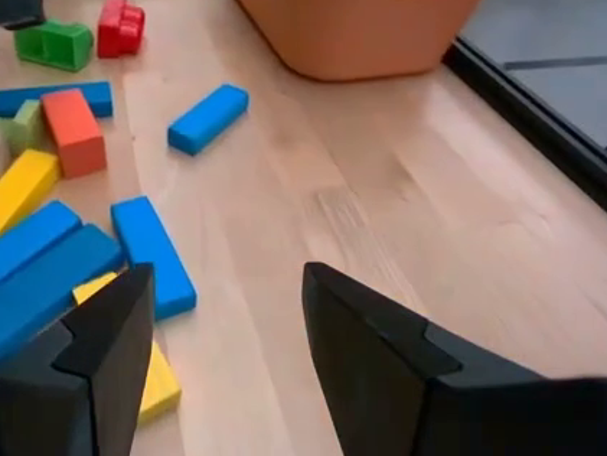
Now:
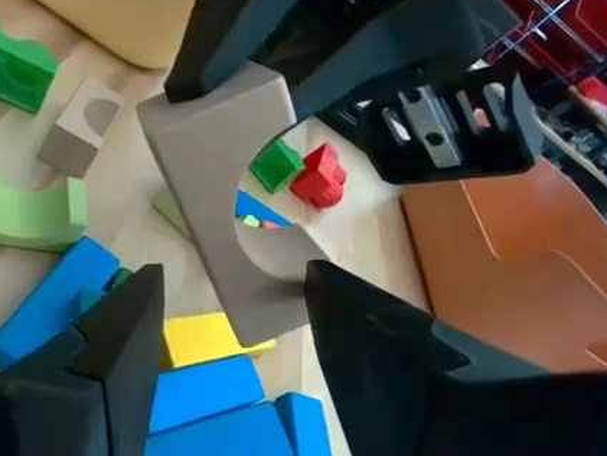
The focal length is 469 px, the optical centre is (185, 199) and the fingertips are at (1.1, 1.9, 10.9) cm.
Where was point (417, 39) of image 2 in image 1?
out of view
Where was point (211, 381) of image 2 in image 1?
[28, 233]
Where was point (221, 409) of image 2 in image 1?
[43, 247]
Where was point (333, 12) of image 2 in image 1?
out of view
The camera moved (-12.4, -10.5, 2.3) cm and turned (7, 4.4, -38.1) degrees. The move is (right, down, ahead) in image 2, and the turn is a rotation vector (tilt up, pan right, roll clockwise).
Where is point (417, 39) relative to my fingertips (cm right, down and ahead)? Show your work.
Match in image 1: out of view, so can't triangulate
Depth ≈ 12.7 cm
Right of the camera = (x - centre x) × depth / focal length = (417 - 185) × 12.7 / 469 = 6.3 cm
Down from the camera = (y - centre y) × depth / focal length = (39 - 199) × 12.7 / 469 = -4.3 cm
From the fingertips = (right, down, depth) - fingertips = (6.3, -4.3, 12.7) - (1.1, 1.9, 10.9) = (5.2, -6.2, 1.8) cm
Between the fingers? no
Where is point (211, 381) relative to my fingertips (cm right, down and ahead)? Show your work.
Match in image 1: (28, 233)
Lens distortion: small
Corrected for the turn = (28, 233) rotated by (-7, -4.4, 38.1) degrees = (-17, 169)
Parallax in x = -17 - 211 = -228 px
Pixels from centre = -17 - 185 = -202 px
Depth = (focal length × move right - pixels from centre × move ahead) / parallax = (469 × (-12.4) - (-202) × 2.3) / (-228) = (-5815.6 - (-464.6)) / (-228) = -5351 / (-228) = 23.5 cm
Right of the camera = (x - centre x) × depth / focal length = (211 - 185) × 23.5 / 469 = 1.3 cm
Down from the camera = (y - centre y) × depth / focal length = (381 - 199) × 23.5 / 469 = 9.1 cm
From the fingertips = (right, down, depth) - fingertips = (1.3, 9.1, 23.5) - (1.1, 1.9, 10.9) = (0.2, 7.2, 12.6) cm
Between the fingers? no
